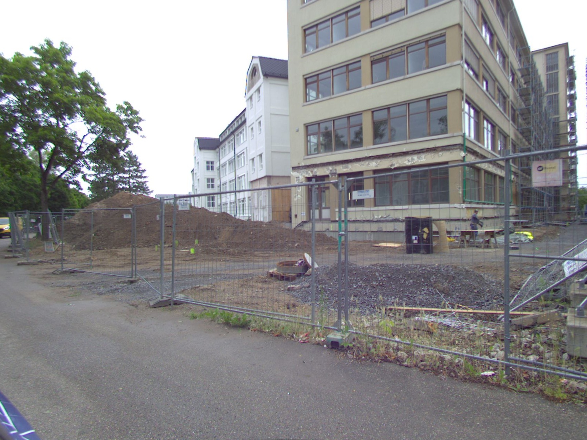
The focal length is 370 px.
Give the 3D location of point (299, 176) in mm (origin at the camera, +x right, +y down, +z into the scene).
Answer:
(480, -3488, 29909)

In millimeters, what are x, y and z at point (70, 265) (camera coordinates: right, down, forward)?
(-8112, 1618, 13180)

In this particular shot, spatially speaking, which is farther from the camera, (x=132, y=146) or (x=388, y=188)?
(x=388, y=188)

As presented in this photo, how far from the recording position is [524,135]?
137ft

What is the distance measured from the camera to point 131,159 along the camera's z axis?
260 ft

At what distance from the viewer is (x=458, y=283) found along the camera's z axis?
6.52 metres

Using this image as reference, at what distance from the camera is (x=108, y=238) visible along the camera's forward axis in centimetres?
2076

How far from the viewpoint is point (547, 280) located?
23.5 ft

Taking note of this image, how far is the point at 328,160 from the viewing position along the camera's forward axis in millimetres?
27999

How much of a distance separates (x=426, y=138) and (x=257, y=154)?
2428 cm

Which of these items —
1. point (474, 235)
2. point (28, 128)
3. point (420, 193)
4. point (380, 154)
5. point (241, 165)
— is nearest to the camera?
point (474, 235)

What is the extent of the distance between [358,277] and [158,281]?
554cm

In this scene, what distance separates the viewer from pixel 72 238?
24342mm

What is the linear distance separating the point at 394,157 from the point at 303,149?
771 cm

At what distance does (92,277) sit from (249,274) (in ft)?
15.8

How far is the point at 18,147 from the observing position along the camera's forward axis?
1949 cm

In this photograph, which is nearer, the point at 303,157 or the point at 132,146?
the point at 132,146

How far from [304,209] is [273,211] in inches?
505

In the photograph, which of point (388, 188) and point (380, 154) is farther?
point (388, 188)

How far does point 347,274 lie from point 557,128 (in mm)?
71684

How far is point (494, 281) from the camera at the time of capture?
7.41 m

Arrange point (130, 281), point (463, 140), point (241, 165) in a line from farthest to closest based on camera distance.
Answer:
point (241, 165)
point (463, 140)
point (130, 281)

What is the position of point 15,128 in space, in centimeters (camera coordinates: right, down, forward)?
(-1714, -552, 2231)
